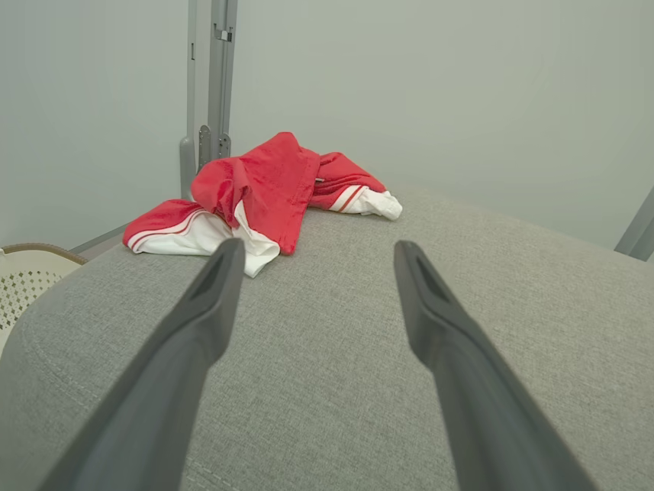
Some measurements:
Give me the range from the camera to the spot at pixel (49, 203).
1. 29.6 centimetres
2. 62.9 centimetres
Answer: 2
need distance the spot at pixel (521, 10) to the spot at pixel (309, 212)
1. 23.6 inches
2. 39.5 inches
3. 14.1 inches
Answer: 1
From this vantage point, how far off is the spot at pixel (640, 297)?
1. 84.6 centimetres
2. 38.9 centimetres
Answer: 2
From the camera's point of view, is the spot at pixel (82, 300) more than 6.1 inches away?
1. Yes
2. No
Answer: 1
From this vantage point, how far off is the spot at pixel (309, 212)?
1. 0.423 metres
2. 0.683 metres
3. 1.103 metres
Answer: 1
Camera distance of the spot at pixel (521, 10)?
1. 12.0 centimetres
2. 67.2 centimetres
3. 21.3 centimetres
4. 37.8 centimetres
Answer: 2
